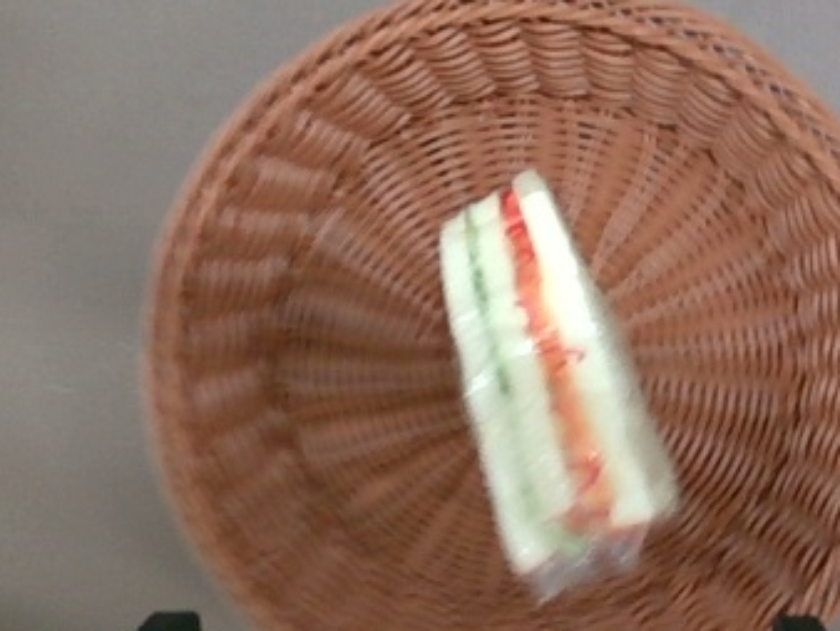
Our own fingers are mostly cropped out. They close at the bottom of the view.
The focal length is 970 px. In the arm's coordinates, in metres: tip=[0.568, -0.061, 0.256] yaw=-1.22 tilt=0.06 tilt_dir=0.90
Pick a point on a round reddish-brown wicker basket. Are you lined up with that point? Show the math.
Round reddish-brown wicker basket: at (739, 234)
Going straight down, the gripper lands at: (539, 434)
Gap right in the picture ≈ 0.076 m
Gap up in the picture ≈ 0.059 m
Picture right, in the arm's axes = (cos(yaw), sin(yaw)) = (cos(-1.22), sin(-1.22)) = (0.344, -0.939)
Picture up, in the arm's axes = (-sin(yaw), cos(yaw)) = (0.939, 0.344)
Move = gap right * picture right + gap up * picture up = 0.076 * (0.344, -0.939) + 0.059 * (0.939, 0.344) = (0.082, -0.051) m
Goal = tip + move = (0.568, -0.061) + (0.082, -0.051) = (0.650, -0.112) m
Length of the move = sqrt(0.082^2 + (-0.051)^2) = 0.097 m
Lined up (within 0.02 m)? 0.097 >= 0.02, so no
